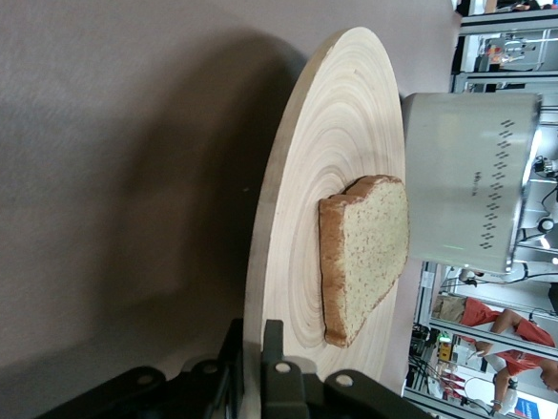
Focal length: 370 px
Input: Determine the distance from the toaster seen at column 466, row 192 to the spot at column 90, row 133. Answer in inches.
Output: 19.0 inches.
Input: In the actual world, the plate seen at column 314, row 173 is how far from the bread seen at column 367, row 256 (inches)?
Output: 3.5 inches.
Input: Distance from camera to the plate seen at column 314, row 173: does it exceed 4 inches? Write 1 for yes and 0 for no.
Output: 1
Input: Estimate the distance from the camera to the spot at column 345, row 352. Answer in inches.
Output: 11.2 inches.
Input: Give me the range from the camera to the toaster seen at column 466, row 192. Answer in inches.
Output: 19.3 inches.
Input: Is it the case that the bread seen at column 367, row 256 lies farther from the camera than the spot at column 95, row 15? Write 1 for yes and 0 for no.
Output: 1
